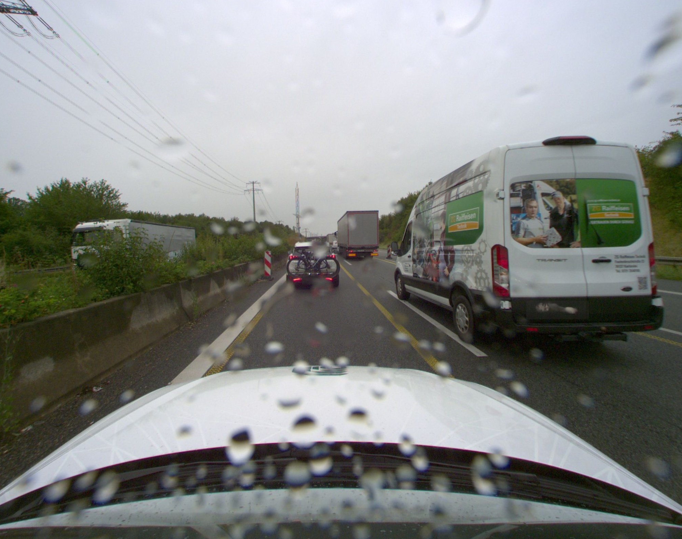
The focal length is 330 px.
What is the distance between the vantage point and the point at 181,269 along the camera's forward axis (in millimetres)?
6532

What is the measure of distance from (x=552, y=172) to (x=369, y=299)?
553 centimetres

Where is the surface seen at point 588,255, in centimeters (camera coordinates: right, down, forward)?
(277, -17, 397)

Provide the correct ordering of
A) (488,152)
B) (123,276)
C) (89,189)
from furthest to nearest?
(89,189) → (123,276) → (488,152)

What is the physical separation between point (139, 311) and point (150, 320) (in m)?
0.30

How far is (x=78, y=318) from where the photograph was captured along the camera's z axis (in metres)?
3.54

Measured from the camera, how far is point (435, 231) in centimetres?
612

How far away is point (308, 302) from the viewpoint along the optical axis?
839 cm

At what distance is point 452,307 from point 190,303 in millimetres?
4977

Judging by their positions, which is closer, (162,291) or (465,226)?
(465,226)

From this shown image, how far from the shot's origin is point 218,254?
10505 millimetres

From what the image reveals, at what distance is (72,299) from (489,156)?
5.56 metres

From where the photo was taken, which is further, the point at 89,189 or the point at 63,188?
the point at 63,188

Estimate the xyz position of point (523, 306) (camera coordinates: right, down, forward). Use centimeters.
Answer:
(202, 40, 395)

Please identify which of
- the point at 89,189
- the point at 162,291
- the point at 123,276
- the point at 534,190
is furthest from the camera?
the point at 89,189

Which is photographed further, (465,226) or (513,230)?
(465,226)

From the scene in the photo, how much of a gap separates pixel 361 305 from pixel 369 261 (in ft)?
60.0

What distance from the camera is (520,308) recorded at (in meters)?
3.95

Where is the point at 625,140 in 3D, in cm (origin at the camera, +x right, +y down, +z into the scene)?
(331, -150, 404)

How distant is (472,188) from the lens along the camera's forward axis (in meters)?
4.79

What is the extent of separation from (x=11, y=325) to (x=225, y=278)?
6398 mm

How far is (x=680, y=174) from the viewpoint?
21.9 meters

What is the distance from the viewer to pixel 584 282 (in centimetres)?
395
